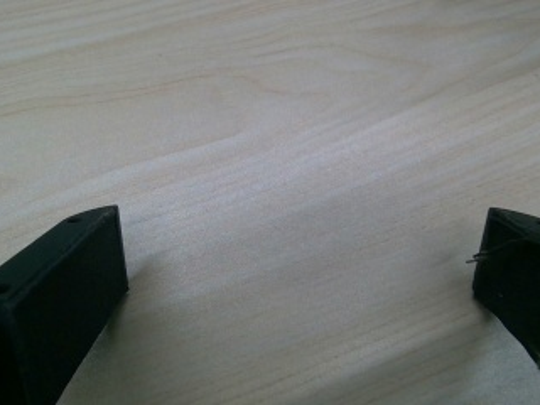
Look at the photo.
- The surface at (518, 83) to the surface at (343, 66), how far, in cm? Tell me briefly.
- About 6.2 cm.
- Quick one: depth of the surface at (355, 44), in cm? Tell me briefly.
- 13.9 cm from the camera.
- Seen from the camera, which is farther off, the surface at (49, 247) or the surface at (518, 83)? Tell me briefly.
- The surface at (518, 83) lies farther out.
- How far is the surface at (125, 243) from me, looking through this camera, in cm? Tell me briefly.
- Around 10.3 cm.
- From the camera's point of view, is the surface at (343, 66) more than 30 cm away? Write 1 for yes and 0 for no.
- 0
- What's the z-distance of the surface at (61, 156) from the camera, in cm? Tell me briefly.
- It's about 11.7 cm away.
- is the camera less than 6 cm away from the surface at (532, 115)
Write 1 for yes and 0 for no.
- 0
